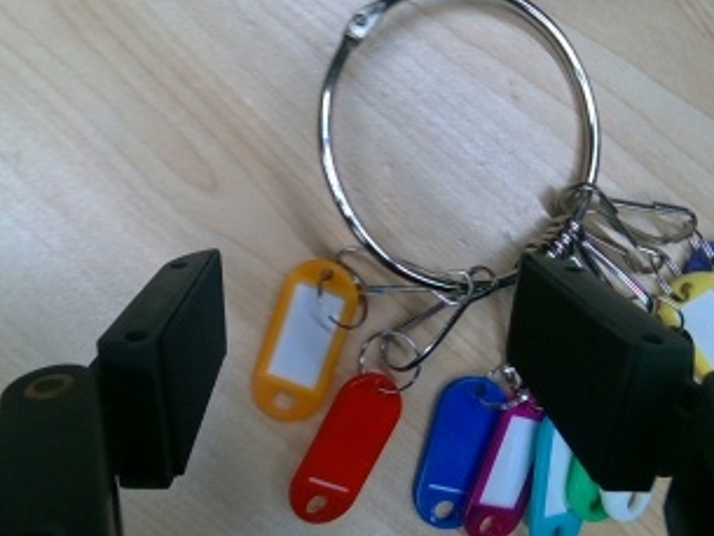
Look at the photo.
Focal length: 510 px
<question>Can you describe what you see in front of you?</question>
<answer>A large metal ring lies on a pale wooden surface, with small metal clips and split rings hanging from it. Several plastic key tags in different colours are attached, some of them with white label areas. The two fingers of my gripper are in view on either side and hide part of the bunch.</answer>
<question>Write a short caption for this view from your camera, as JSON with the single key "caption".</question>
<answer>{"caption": "A bunch of colourful key tags on a large metal ring, seen between gripper fingers"}</answer>
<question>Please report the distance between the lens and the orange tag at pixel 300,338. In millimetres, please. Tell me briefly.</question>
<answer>143 millimetres or so.</answer>
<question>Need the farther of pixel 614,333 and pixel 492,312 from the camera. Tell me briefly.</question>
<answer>Pixel 492,312, I'd say.</answer>
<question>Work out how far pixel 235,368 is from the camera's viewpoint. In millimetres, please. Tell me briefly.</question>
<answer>It's 145 millimetres away.</answer>
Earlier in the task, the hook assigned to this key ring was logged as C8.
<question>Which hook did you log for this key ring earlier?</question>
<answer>The key ring was assigned to hook C8.</answer>
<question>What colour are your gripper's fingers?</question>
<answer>Black</answer>
